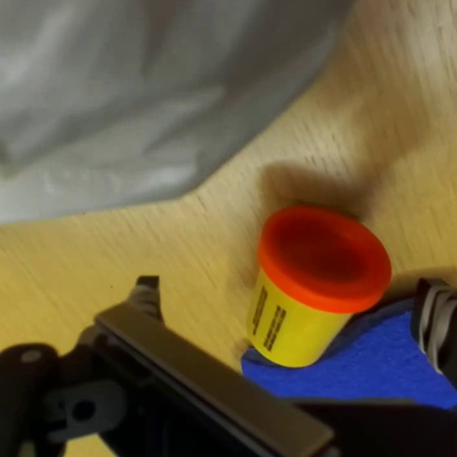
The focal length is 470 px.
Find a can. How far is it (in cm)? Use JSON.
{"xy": [324, 276], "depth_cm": 17.2}
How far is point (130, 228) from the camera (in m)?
0.216
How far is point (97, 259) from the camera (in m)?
0.228
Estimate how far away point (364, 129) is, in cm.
17.9
